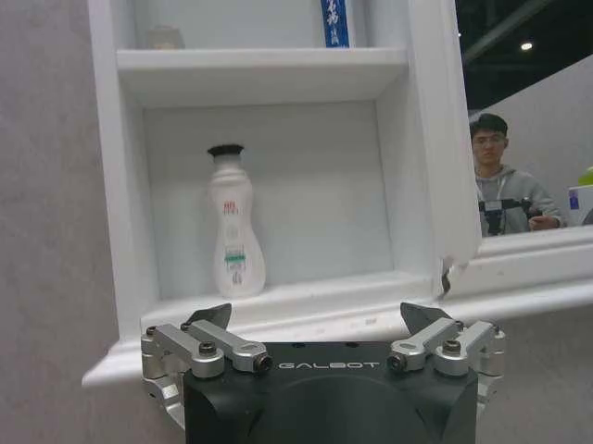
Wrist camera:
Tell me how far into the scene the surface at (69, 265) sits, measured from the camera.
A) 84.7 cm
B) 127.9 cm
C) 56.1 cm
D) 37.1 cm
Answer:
D
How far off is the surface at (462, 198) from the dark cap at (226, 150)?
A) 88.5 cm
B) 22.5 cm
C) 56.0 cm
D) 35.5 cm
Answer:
B
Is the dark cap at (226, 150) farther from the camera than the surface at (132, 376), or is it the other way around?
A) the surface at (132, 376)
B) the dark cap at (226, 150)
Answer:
B
